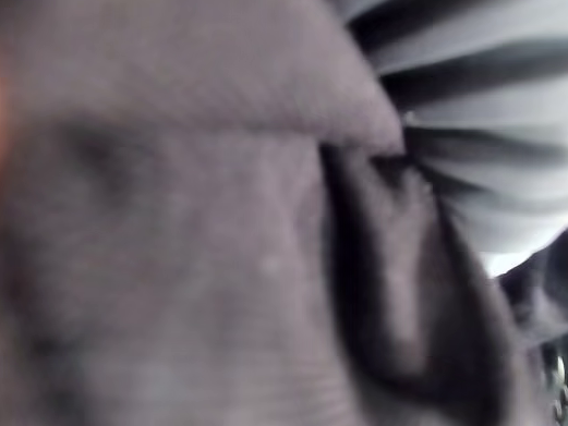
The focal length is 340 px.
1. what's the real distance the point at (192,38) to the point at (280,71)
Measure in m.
Somewhere around 0.018 m.
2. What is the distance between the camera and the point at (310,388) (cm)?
Maybe 6.2 cm.
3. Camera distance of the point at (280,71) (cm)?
Its depth is about 7.3 cm.
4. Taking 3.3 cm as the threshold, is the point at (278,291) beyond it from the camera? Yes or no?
Yes.
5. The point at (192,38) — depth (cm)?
Roughly 6.7 cm from the viewpoint.
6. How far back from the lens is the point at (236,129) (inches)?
Maybe 2.5 in.
